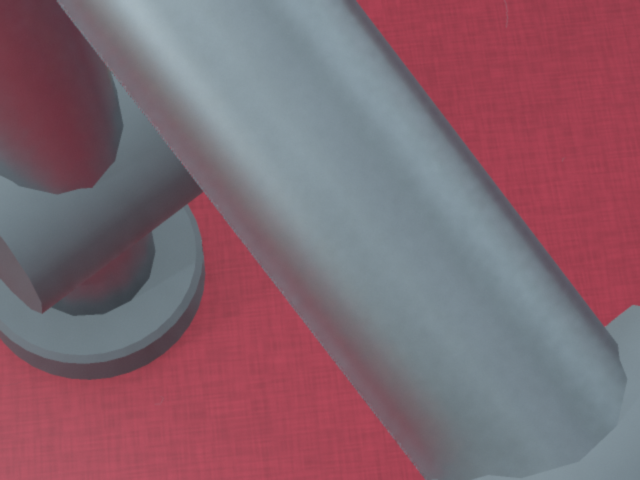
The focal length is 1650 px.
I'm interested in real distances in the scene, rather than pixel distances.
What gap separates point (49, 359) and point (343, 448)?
189 mm

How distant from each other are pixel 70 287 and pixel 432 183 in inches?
16.35

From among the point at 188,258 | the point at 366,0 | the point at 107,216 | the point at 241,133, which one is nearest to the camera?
the point at 241,133

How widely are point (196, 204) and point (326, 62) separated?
552 millimetres

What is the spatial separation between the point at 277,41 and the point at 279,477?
51.1 centimetres

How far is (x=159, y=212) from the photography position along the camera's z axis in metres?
0.928

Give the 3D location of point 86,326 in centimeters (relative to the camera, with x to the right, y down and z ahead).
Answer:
(-14.4, 5.3, 101.3)

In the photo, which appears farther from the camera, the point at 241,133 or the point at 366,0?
the point at 366,0

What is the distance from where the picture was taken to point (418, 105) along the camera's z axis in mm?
562

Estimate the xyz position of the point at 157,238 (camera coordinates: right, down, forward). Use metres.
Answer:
(-0.103, -0.001, 1.040)

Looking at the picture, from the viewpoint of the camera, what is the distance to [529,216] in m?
1.088

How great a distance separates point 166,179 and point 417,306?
391 mm

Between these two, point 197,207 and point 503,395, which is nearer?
point 503,395

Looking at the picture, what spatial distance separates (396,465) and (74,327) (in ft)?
0.706

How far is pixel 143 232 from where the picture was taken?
93.8cm

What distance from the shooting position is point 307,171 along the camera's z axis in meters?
0.544

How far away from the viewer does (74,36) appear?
80.9 cm

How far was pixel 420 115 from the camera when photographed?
0.560 m

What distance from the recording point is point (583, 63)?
114.1 centimetres

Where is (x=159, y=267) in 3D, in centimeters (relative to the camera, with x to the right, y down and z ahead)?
(-10.0, 1.7, 103.1)

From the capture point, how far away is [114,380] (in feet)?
3.395

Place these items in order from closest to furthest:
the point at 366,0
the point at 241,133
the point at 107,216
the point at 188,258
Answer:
the point at 241,133, the point at 107,216, the point at 188,258, the point at 366,0

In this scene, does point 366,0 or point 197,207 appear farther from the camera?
point 366,0
